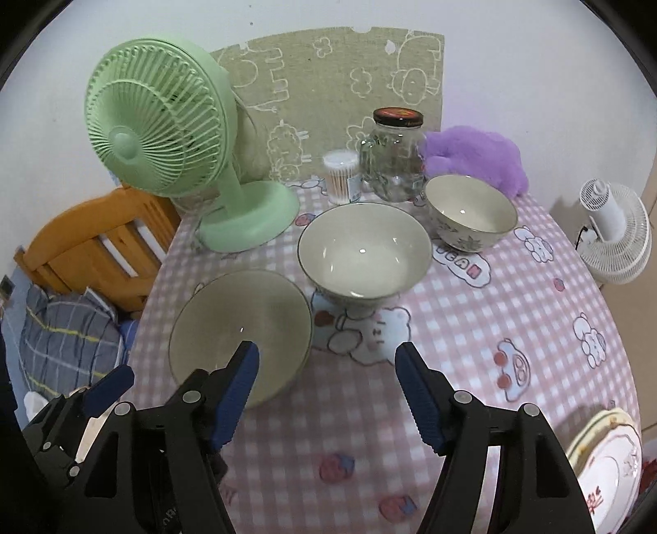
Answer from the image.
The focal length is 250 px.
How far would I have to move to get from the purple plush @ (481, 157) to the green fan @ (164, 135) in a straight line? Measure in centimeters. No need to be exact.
~44 centimeters
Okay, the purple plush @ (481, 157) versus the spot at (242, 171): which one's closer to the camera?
The purple plush @ (481, 157), I think.
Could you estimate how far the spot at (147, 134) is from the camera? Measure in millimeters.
I'd say 160 millimeters.
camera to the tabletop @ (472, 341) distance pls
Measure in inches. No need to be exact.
It's roughly 9 inches from the lens.
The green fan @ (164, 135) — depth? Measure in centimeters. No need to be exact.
Estimated at 17 centimeters.
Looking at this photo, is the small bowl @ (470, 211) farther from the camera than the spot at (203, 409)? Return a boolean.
true
